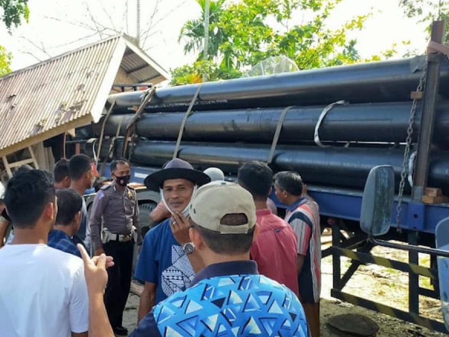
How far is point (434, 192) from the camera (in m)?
3.557
